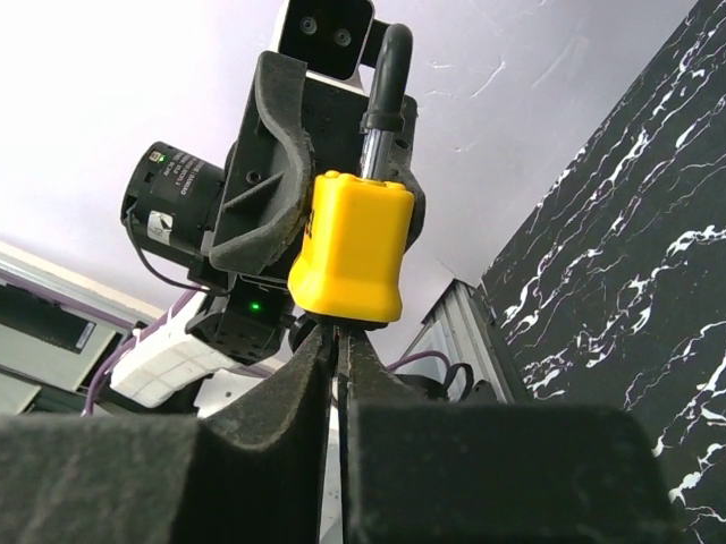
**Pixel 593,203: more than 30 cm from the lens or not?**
yes

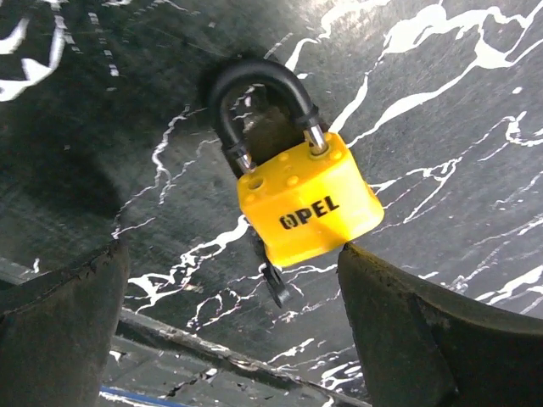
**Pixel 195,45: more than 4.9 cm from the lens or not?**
yes

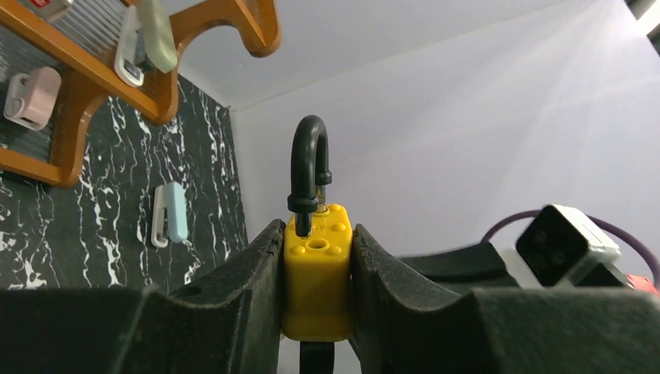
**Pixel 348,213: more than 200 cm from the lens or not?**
no

